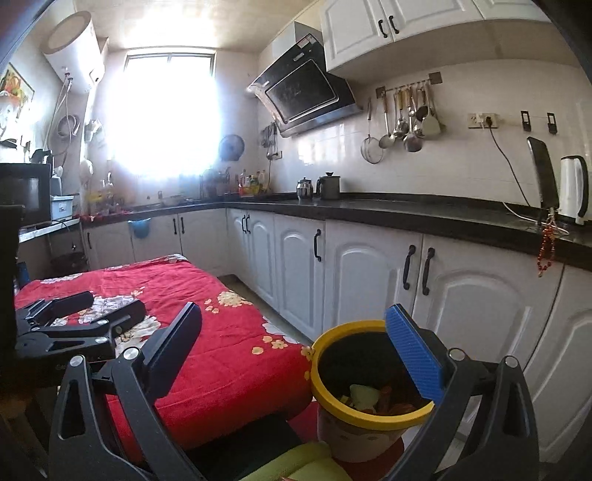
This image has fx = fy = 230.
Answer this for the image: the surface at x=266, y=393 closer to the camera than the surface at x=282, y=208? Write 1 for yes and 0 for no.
1
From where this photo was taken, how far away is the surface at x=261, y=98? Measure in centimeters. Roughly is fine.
Its depth is about 171 cm.
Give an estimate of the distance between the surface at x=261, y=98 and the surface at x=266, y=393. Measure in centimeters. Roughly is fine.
209 cm
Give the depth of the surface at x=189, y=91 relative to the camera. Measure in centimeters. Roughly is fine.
Its depth is about 194 cm.
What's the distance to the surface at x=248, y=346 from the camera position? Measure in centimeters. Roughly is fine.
33 cm.
